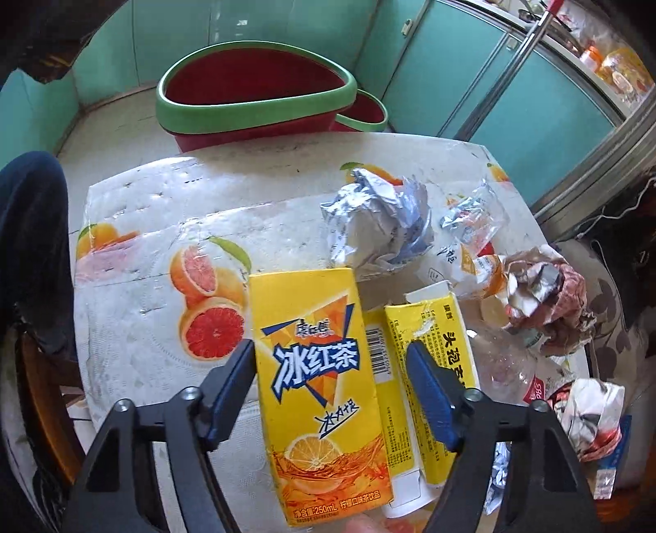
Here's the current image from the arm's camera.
### Work out which of point <451, 217> and point <335, 85> is closer to the camera.
Point <451, 217>.

### i need the depth for point <207, 302>
In millimetres, please.
144 mm.

### What's nearer the camera in this picture, point <363, 412> or point <326, 276>?
Point <363, 412>.

### Distance, point <335, 85> to point <188, 113> (millimetres)?
207 mm.

### Measure the straight-line distance from point <238, 437> to point <207, 302>. In millimetres, please.
84 mm.

### Distance between point <326, 276> and point <363, 412> please
In millimetres, please.
64 mm.

### How far back from the lens is point <238, 437> (millimetres)?
117 mm.

### Need depth of point <188, 113> from the camera. In millimetres, please.
184 mm.

